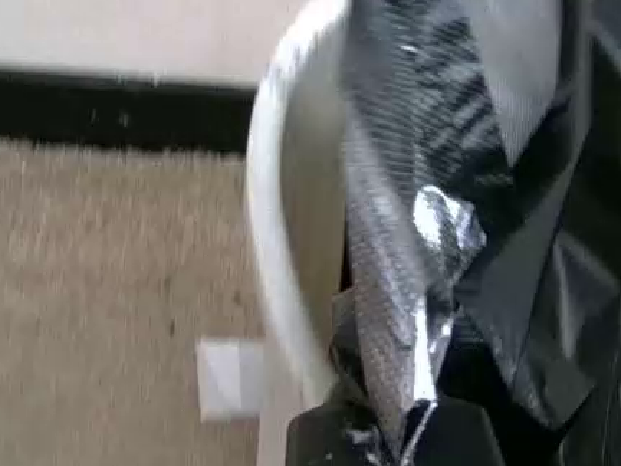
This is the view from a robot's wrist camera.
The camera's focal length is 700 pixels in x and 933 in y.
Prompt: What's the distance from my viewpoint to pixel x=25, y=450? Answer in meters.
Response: 0.464m

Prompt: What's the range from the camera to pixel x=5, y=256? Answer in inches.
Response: 21.3in

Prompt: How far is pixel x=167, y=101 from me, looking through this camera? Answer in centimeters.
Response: 60.0cm

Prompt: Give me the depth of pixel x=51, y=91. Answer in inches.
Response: 22.9in

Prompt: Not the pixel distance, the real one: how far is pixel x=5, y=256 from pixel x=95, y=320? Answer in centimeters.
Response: 8.2cm

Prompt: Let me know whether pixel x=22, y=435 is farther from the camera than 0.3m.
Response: Yes

